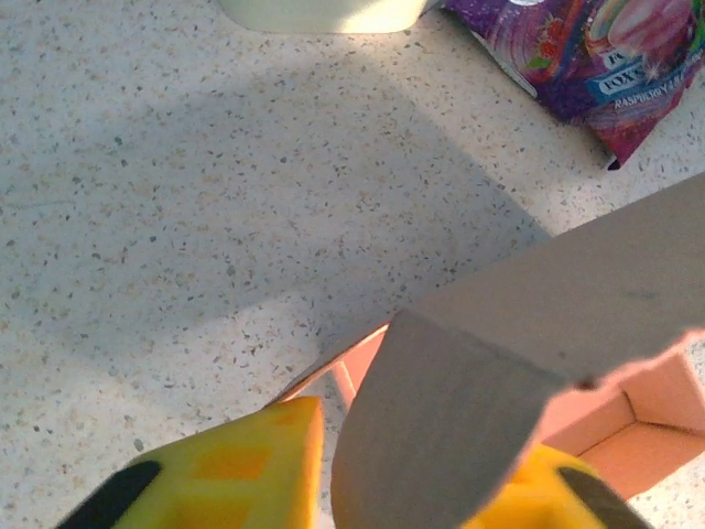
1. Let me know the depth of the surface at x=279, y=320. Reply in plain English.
The estimated depth of the surface at x=279, y=320 from the camera is 20.6 centimetres.
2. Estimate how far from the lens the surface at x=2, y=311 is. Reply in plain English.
The depth of the surface at x=2, y=311 is 18.5 centimetres.
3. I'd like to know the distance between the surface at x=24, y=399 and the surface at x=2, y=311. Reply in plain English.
The surface at x=2, y=311 lies at a distance from the surface at x=24, y=399 of about 3.9 centimetres.
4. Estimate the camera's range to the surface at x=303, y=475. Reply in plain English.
From the lens, the surface at x=303, y=475 is about 6.3 centimetres away.
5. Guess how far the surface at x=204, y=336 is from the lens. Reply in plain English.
The distance from the camera to the surface at x=204, y=336 is 19.8 centimetres.
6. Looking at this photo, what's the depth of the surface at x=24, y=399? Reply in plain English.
The surface at x=24, y=399 is at a depth of 18.0 centimetres.
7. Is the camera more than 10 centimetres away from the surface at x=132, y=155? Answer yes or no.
yes
